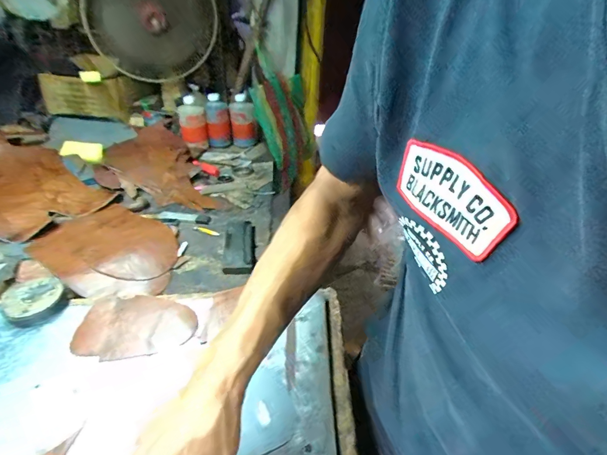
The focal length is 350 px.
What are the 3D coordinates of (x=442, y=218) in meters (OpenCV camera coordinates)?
(0.085, -0.006, 0.214)

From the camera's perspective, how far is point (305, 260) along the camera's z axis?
1.161 feet

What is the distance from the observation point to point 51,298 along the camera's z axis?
504mm

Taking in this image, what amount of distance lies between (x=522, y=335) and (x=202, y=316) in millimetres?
397

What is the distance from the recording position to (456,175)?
0.661ft

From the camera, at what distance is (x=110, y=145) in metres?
1.036

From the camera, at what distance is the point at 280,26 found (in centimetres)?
97.0

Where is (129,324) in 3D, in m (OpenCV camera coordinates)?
(-0.242, 0.135, 0.488)

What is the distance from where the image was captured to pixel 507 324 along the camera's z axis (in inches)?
7.90

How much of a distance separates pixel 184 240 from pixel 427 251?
1.782 ft

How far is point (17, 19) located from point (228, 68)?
2.330 feet

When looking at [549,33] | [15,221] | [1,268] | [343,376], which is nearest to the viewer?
[549,33]

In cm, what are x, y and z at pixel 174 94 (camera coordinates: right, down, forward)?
(-46.8, -48.3, 127.1)

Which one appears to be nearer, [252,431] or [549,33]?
[549,33]

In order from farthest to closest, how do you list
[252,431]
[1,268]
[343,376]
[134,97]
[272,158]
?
[134,97] → [272,158] → [1,268] → [343,376] → [252,431]

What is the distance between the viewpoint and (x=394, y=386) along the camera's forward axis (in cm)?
34.2

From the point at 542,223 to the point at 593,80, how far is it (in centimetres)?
6.3

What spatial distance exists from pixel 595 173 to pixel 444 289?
11.6 centimetres

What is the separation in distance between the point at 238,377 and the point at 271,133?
863 millimetres

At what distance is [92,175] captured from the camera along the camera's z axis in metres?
0.889

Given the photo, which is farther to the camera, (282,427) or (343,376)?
(343,376)

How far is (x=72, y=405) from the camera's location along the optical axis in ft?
1.307
